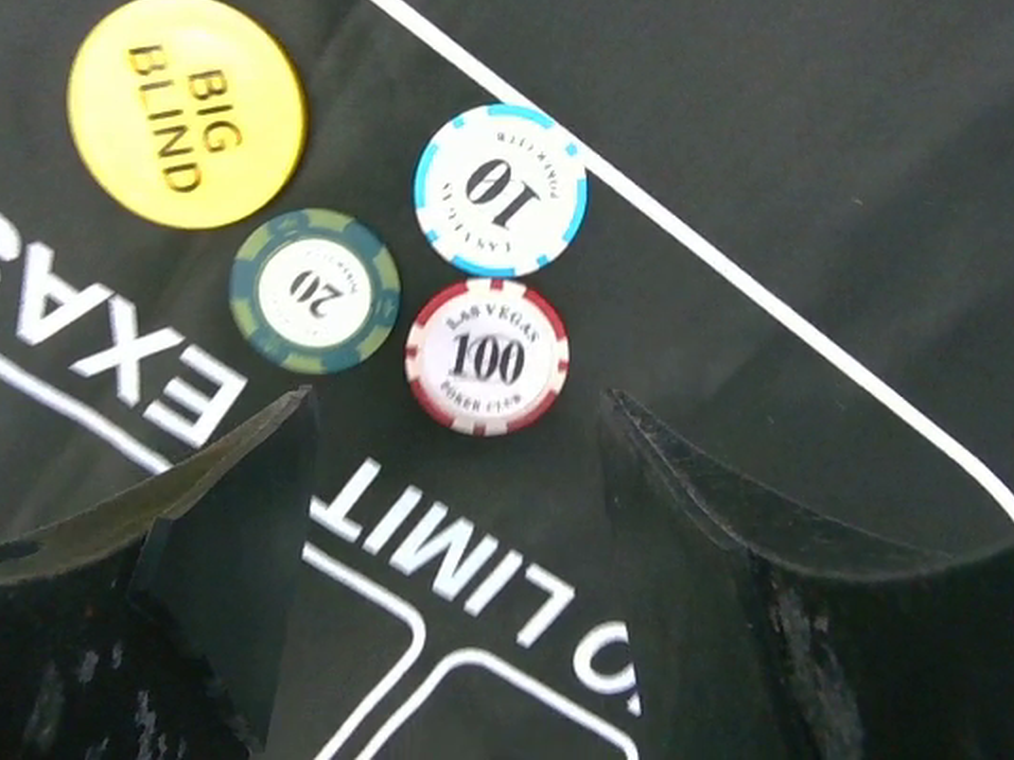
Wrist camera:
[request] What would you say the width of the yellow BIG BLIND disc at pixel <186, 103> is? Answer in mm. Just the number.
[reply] 52
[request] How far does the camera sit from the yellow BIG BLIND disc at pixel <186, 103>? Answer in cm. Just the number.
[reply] 16.4
